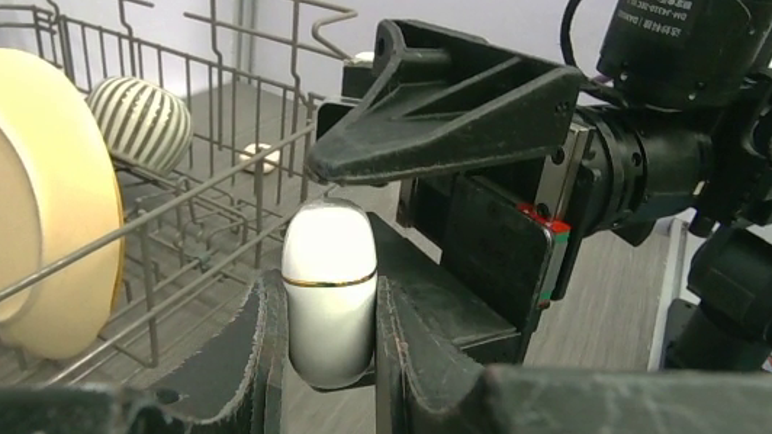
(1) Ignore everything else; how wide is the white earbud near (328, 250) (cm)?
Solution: 2.0 cm.
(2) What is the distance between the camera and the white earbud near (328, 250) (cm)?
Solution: 12.7 cm.
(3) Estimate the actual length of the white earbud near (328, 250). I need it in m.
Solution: 0.044 m.
